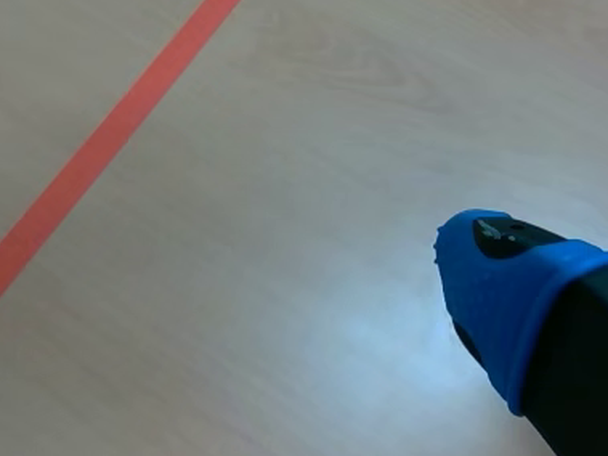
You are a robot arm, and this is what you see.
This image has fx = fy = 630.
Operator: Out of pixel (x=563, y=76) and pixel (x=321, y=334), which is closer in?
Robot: pixel (x=321, y=334)
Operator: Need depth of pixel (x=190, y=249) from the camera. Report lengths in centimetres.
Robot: 33.4
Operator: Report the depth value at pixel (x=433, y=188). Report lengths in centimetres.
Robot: 36.7
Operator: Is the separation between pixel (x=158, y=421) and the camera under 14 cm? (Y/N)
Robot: N
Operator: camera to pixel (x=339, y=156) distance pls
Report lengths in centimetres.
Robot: 36.9
